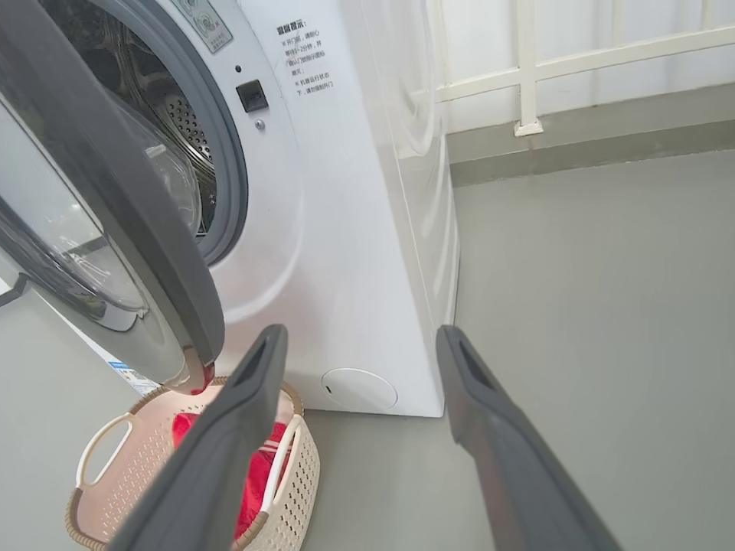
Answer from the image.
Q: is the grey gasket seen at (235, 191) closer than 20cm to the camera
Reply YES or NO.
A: NO
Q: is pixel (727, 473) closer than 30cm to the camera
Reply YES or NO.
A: NO
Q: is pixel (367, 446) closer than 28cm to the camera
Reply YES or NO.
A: NO
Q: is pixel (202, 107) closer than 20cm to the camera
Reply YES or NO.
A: NO
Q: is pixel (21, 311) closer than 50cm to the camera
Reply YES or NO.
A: NO
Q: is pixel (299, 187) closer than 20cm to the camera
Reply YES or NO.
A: NO
